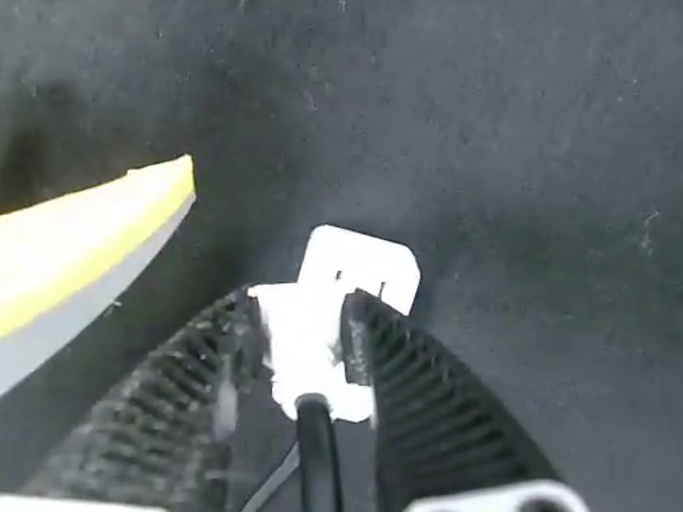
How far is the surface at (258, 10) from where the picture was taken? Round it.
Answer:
Roughly 17 cm.
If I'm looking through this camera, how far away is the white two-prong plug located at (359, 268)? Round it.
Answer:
Roughly 17 cm.
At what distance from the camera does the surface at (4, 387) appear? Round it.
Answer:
Roughly 12 cm.
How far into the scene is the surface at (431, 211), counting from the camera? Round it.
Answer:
Roughly 18 cm.
